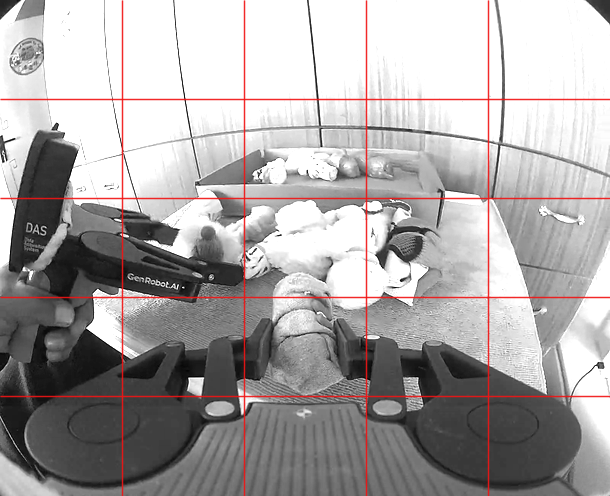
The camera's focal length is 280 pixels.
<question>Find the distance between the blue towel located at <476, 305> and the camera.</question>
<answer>8.1 inches</answer>
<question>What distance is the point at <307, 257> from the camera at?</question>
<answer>8.3 inches</answer>
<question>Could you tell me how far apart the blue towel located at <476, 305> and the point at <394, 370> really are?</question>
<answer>7.1 inches</answer>
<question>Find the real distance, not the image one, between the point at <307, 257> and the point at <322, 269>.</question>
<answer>0.6 inches</answer>
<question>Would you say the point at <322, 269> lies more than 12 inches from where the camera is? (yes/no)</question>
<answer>no</answer>
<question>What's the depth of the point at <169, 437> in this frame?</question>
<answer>1.7 inches</answer>
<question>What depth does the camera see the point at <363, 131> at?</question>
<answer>18.5 inches</answer>
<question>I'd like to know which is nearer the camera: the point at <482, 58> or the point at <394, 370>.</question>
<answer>the point at <394, 370></answer>
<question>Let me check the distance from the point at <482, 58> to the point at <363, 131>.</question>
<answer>10.4 inches</answer>
